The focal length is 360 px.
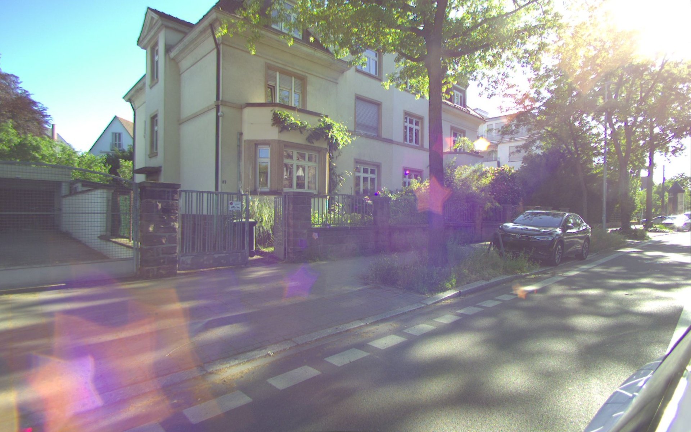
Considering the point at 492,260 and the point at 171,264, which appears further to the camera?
the point at 492,260

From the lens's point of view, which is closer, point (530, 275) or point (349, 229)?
point (530, 275)

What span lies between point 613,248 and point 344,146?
12787mm

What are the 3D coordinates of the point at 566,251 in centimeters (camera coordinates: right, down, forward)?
(697, 117, 1104)

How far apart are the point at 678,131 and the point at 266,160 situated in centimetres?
3610

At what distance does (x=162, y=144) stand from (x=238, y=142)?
476 centimetres

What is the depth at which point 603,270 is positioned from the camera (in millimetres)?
9547

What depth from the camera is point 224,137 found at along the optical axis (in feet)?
43.2

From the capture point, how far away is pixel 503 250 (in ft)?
32.8

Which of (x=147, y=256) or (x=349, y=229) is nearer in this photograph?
(x=147, y=256)

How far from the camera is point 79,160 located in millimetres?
25071

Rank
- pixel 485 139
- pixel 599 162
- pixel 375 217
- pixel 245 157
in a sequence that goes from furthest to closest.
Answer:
pixel 485 139 → pixel 599 162 → pixel 245 157 → pixel 375 217

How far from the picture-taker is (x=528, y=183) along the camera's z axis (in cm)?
2756

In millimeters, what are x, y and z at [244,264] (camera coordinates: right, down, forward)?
(-2281, 1187, 8452)

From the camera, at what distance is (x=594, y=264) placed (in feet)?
35.2

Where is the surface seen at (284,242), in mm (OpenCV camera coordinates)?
(-1478, 770, 9364)

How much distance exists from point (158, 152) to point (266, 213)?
755 cm

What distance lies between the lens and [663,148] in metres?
33.1

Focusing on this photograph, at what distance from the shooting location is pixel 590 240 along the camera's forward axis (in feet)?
40.9

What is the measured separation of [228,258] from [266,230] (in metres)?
3.80

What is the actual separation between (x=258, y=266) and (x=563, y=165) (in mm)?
26312

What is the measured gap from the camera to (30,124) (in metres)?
36.4

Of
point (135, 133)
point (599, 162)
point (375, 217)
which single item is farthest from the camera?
point (599, 162)
